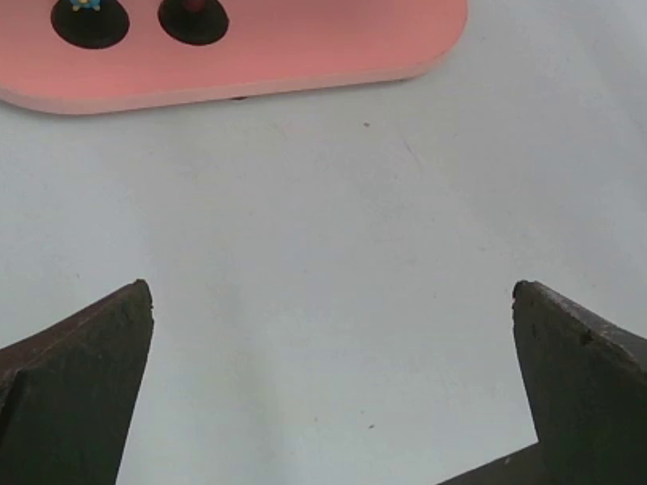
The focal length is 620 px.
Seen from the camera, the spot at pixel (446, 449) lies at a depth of 0.38 metres.
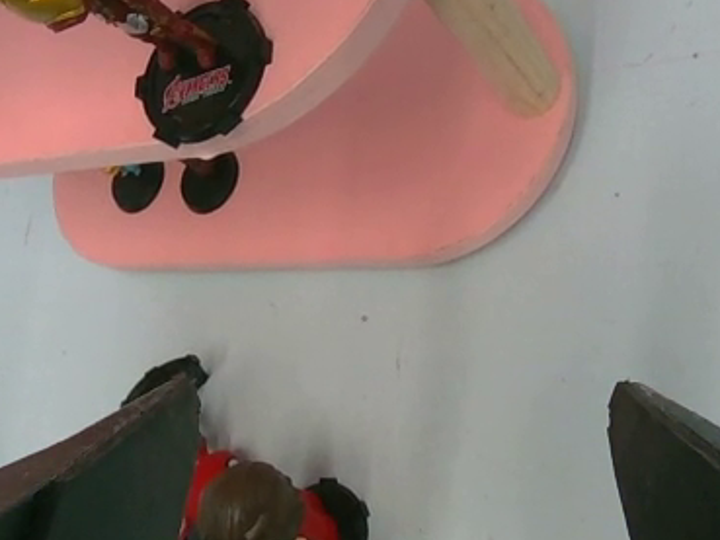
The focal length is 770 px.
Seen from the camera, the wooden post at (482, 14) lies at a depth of 0.32 metres.
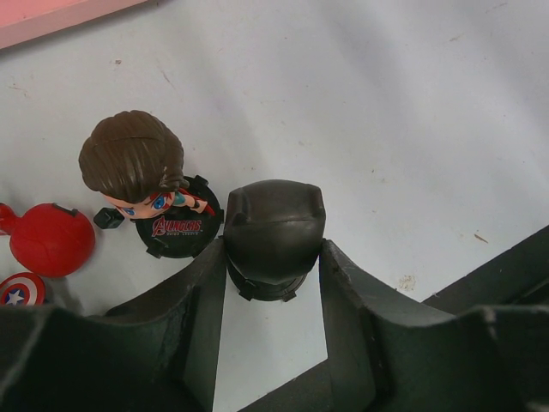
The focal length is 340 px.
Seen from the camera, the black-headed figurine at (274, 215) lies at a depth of 0.13 metres.
